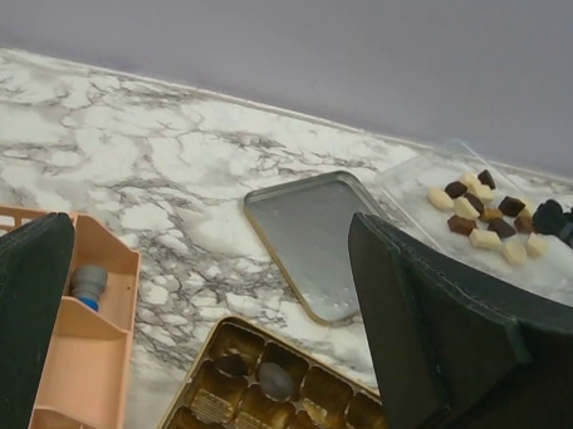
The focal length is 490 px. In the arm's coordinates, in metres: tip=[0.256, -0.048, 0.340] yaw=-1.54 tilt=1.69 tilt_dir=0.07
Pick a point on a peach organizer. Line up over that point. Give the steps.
Peach organizer: pixel (81, 399)
Where the gripper would land: below the picture
Offset right in the picture ≈ -0.037 m
Offset up in the picture ≈ 0.059 m
Picture right, in the arm's axes = (cos(yaw), sin(yaw)) = (cos(-1.54), sin(-1.54)) = (0.031, -1.000)
Picture up, in the arm's axes = (-sin(yaw), cos(yaw)) = (1.000, 0.031)
Move = offset right * picture right + offset up * picture up = -0.037 * (0.031, -1.000) + 0.059 * (1.000, 0.031) = (0.058, 0.039) m
Target = tip + move = (0.256, -0.048) + (0.058, 0.039) = (0.314, -0.009) m
Length of the move = sqrt(0.058^2 + 0.039^2) = 0.070 m
Lined up to begin with (within 0.02 m)? 0.070 >= 0.02, so no
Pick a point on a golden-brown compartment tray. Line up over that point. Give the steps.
Golden-brown compartment tray: pixel (223, 415)
Where the gripper would land: below the picture
Offset right in the picture ≈ 0.081 m
Offset up in the picture ≈ 0.061 m
Picture right, in the arm's axes = (cos(yaw), sin(yaw)) = (cos(-1.54), sin(-1.54)) = (0.031, -1.000)
Picture up, in the arm's axes = (-sin(yaw), cos(yaw)) = (1.000, 0.031)
Move = offset right * picture right + offset up * picture up = 0.081 * (0.031, -1.000) + 0.061 * (1.000, 0.031) = (0.064, -0.079) m
Target = tip + move = (0.256, -0.048) + (0.064, -0.079) = (0.320, -0.127) m
Length of the move = sqrt(0.064^2 + (-0.079)^2) = 0.102 m
Lined up to begin with (within 0.02 m)? 0.102 >= 0.02, so no
